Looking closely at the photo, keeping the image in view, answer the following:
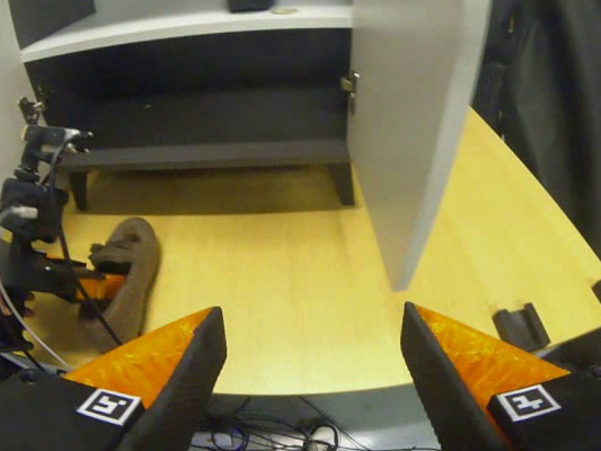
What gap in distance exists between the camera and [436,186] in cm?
20.0

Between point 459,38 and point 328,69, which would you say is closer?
point 459,38

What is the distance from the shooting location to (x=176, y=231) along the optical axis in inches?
20.73

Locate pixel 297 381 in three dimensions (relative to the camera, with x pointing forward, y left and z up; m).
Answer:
(0.361, 0.005, -0.195)

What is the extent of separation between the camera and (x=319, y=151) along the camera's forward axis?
18.43 inches

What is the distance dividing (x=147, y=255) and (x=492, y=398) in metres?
0.432

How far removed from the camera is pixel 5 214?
226 mm

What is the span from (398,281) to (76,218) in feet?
1.725

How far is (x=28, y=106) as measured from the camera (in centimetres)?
35.4

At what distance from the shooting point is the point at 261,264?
1.583 ft

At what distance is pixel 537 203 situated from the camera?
51.8 centimetres

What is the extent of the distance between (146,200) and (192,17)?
346 mm

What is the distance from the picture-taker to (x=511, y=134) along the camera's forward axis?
0.884 meters

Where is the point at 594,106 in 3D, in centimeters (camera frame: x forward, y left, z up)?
(56.6, -66.6, 26.4)

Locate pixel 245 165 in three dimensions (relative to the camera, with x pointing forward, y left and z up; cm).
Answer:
(46.6, 7.3, 8.9)

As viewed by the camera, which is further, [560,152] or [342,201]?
[560,152]

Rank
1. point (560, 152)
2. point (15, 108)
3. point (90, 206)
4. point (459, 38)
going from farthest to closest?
1. point (560, 152)
2. point (90, 206)
3. point (15, 108)
4. point (459, 38)

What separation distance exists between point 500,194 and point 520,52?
1.995 ft

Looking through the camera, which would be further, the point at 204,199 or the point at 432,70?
the point at 204,199

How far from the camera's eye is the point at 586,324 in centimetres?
34.7

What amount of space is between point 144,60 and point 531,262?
73.8 centimetres

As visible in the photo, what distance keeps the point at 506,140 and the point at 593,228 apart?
41.7 cm

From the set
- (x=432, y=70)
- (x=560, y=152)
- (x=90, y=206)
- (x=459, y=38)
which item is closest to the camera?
(x=459, y=38)
